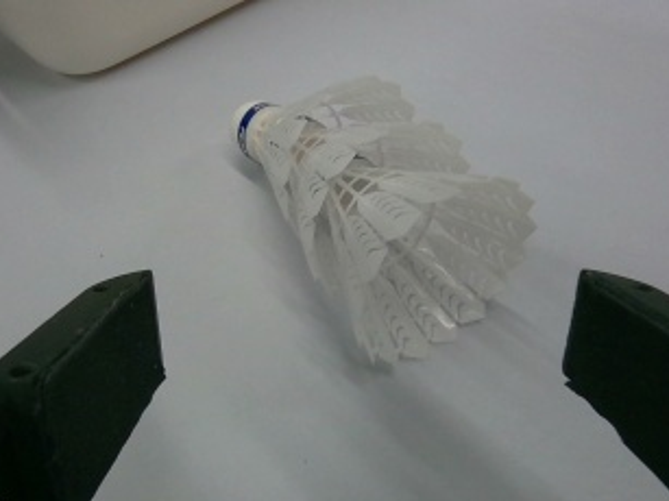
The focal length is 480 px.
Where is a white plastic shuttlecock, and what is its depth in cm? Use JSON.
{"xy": [362, 147], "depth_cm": 14.5}
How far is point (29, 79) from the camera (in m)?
0.276
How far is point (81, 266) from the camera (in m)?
0.187
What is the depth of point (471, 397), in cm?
14.4
